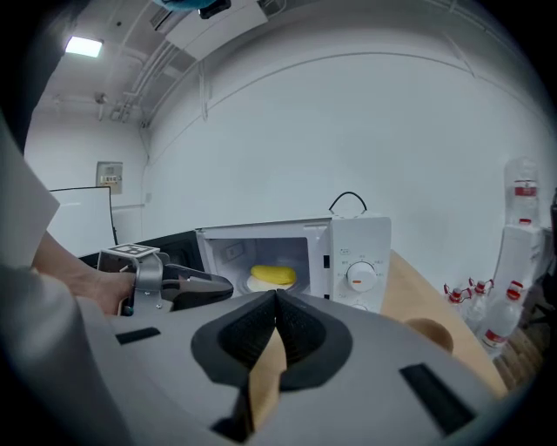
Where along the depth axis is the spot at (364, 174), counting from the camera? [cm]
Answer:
56.1
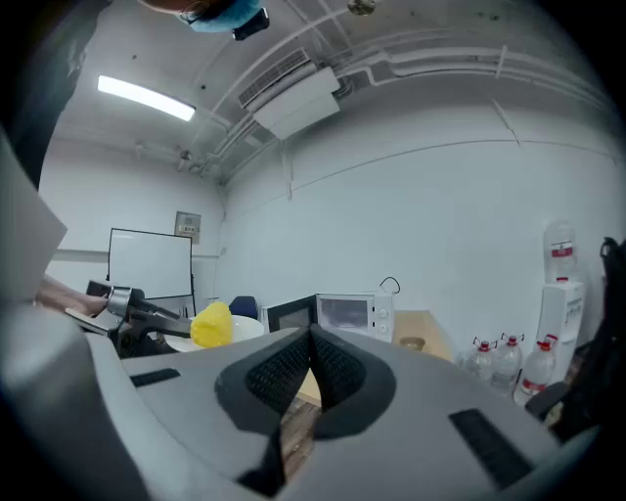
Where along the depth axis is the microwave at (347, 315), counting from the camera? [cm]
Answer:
77.4
